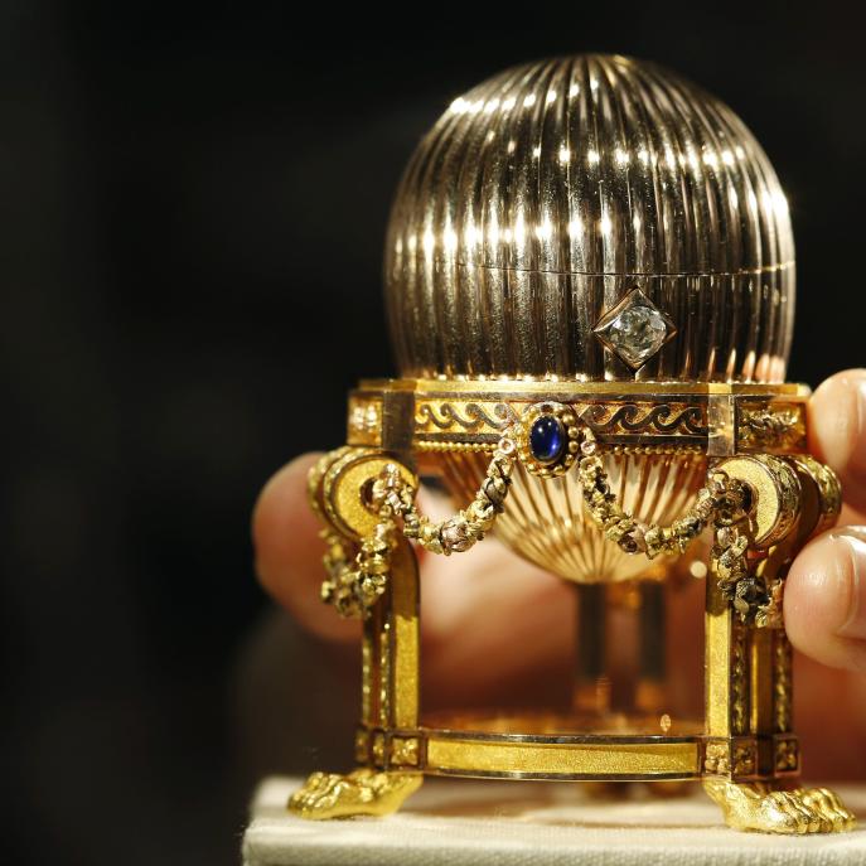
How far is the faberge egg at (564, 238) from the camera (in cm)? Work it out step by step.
Endpoints: (385, 238), (793, 238)
True size ≈ 4.1 cm
Apparent size = 793 - 385 = 408 px
Focal length ≈ 3150 px
Depth = focal length · true size / apparent size = 3150 · 4.1 / 408 = 31.7 cm
